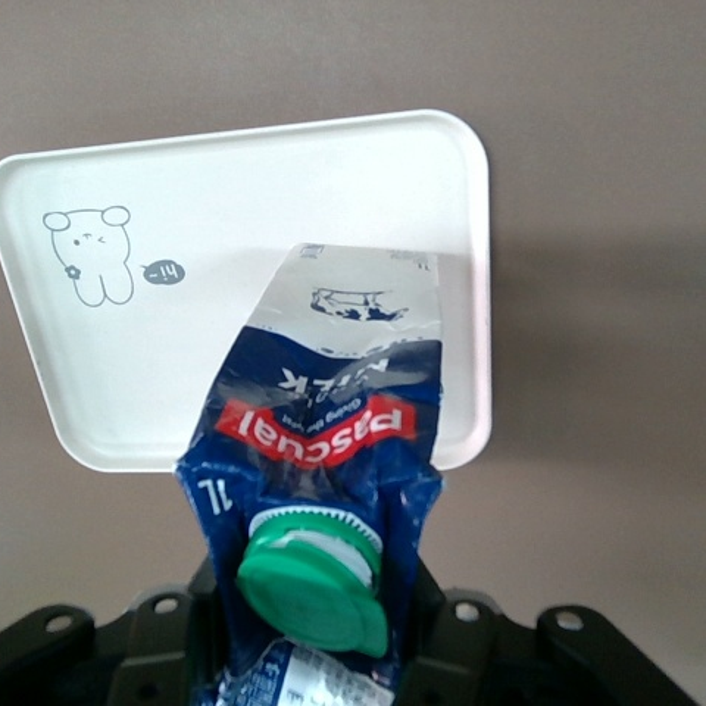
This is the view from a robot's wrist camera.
Question: gripper aperture needed for the green cap (cm)? Digits only.
Answer: 3.0

